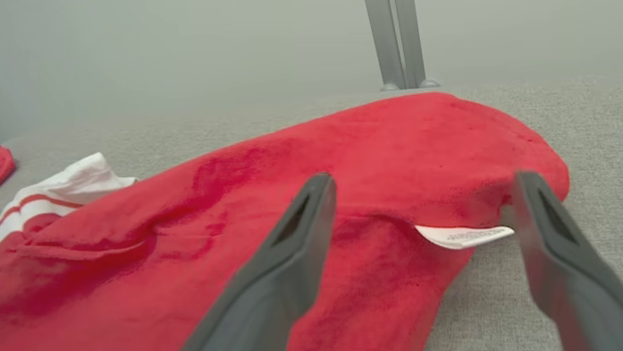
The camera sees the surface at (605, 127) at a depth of 28.3 centimetres.
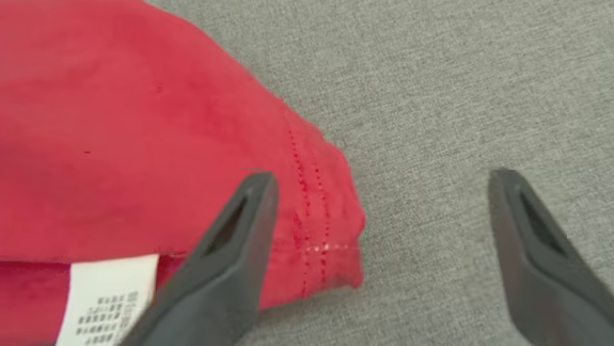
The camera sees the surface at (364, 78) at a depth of 20.7 centimetres.
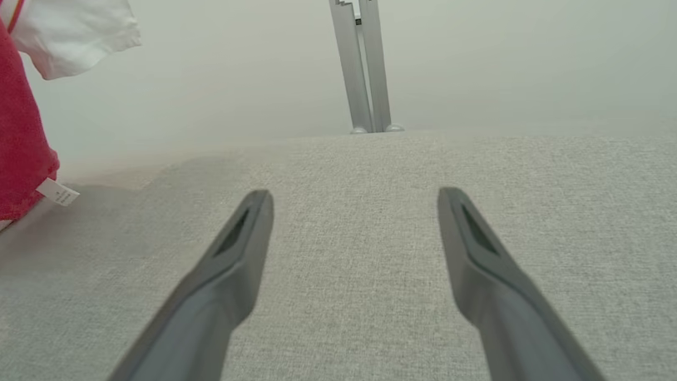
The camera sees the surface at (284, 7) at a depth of 69.3 centimetres.
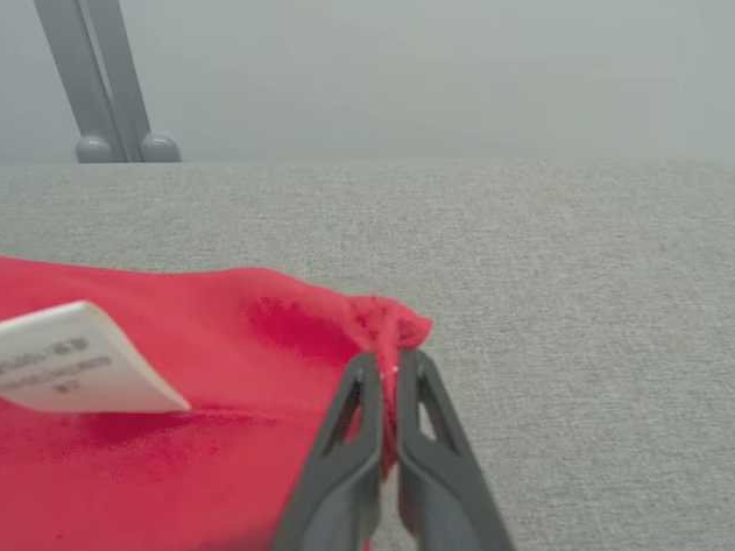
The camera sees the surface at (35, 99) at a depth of 61.1 centimetres.
